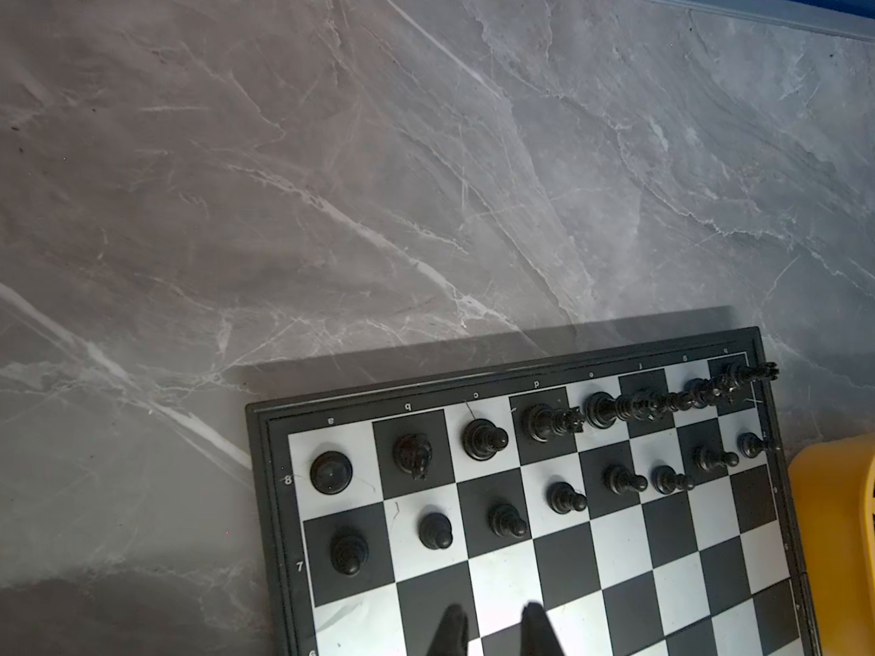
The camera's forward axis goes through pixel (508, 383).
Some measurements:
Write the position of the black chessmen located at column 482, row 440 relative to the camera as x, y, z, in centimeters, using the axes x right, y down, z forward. [-0.6, 2.7, 20.9]
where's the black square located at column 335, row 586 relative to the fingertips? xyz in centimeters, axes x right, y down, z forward [-7.0, 3.5, 10.0]
